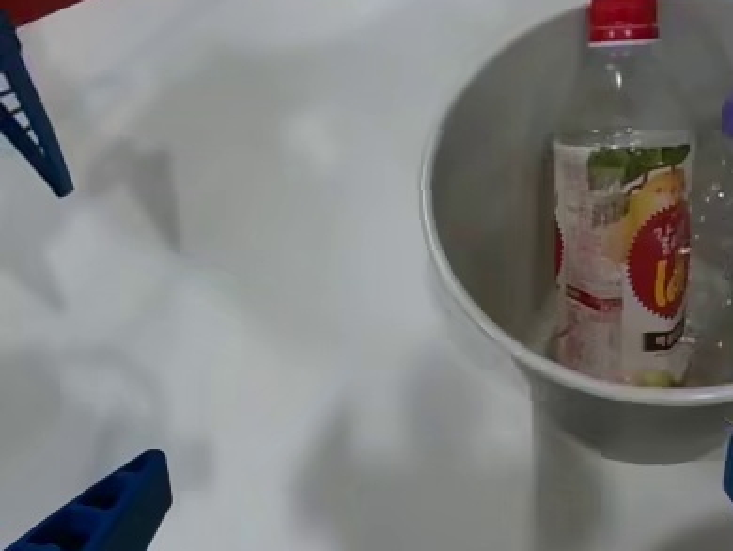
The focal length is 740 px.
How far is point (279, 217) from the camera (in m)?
0.62
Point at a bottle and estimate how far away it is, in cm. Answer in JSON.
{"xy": [621, 151], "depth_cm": 32.9}
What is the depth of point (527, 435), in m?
0.50
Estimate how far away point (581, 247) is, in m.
0.35
